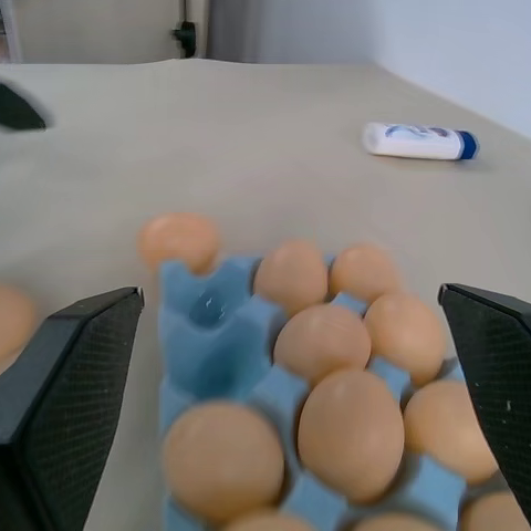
the egg at pixel 350,425 width estimate: 0.041 meters
